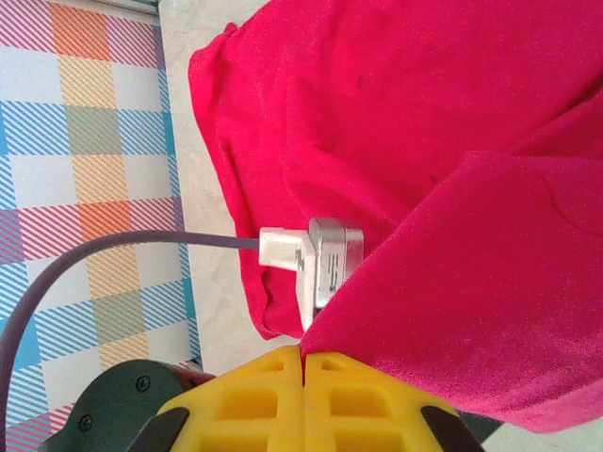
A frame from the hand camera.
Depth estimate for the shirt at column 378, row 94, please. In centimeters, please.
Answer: 32.8 centimetres.
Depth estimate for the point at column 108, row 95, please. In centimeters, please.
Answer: 68.6 centimetres.
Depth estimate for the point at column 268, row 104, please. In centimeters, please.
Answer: 42.6 centimetres.
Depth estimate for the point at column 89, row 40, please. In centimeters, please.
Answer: 66.7 centimetres.
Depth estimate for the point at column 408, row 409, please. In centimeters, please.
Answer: 6.2 centimetres.
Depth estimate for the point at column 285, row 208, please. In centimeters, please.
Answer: 44.2 centimetres.
